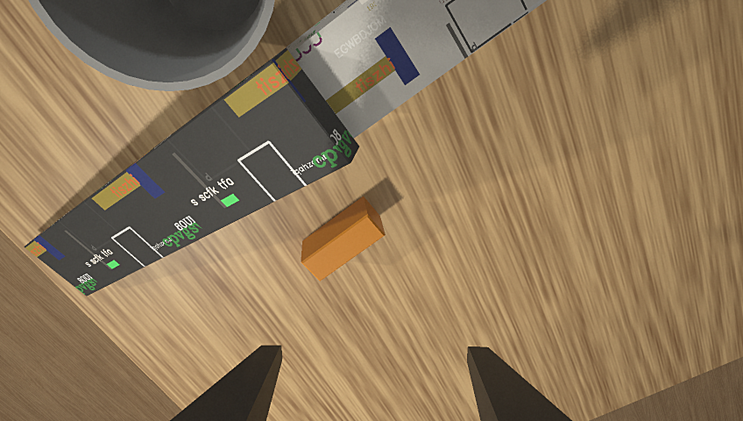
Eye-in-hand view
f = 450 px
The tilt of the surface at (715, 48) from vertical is 90°.
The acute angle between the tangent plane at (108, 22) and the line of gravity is 7°.
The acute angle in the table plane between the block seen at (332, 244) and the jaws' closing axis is 36°.
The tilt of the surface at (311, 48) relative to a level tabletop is 0°.
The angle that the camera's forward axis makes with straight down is 26°.
